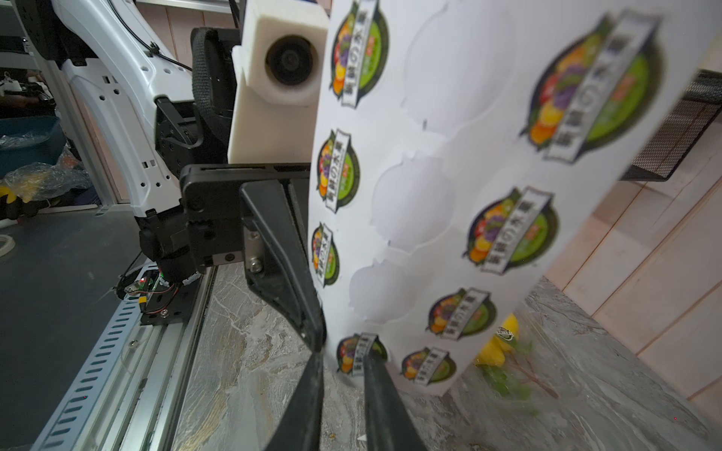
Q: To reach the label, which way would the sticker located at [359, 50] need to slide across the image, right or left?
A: right
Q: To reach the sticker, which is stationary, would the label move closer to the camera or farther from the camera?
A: farther
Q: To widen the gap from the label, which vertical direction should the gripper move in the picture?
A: down
